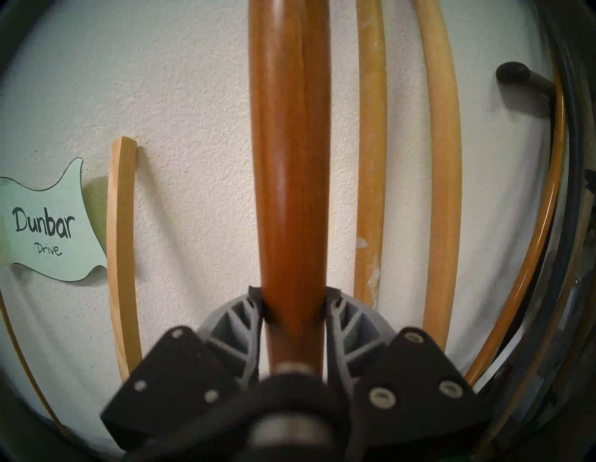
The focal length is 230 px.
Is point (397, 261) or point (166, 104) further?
point (397, 261)

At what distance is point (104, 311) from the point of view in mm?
285

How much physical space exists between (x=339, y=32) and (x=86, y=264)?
1.329ft

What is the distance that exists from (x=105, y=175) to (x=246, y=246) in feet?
0.609

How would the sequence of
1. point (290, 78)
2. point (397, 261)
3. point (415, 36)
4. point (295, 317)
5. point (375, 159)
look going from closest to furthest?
point (290, 78) < point (295, 317) < point (375, 159) < point (415, 36) < point (397, 261)

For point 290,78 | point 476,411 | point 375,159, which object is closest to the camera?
point 476,411

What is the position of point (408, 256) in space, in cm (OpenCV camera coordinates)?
(18.2, 4.2, 35.5)

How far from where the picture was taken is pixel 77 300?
0.885ft

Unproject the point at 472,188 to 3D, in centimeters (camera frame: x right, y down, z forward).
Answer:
(28.8, -6.7, 33.7)

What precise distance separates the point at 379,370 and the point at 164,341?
0.071 m

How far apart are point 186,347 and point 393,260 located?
1.118 feet

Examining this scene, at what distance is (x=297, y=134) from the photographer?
0.074 meters

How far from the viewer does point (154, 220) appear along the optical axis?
25.8 cm

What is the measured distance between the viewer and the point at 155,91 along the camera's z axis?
211 mm

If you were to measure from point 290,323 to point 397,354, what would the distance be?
54mm

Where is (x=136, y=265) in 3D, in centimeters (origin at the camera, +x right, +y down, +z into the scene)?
(-20.7, 4.6, 27.2)

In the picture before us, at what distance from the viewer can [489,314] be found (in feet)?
1.597

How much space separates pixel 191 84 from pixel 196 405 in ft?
0.890

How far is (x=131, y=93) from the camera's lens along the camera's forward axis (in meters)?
0.206

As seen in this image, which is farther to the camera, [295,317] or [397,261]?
[397,261]

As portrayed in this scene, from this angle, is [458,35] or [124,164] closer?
[124,164]

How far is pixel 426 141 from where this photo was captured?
0.958 ft

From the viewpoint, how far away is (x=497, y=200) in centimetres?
35.8
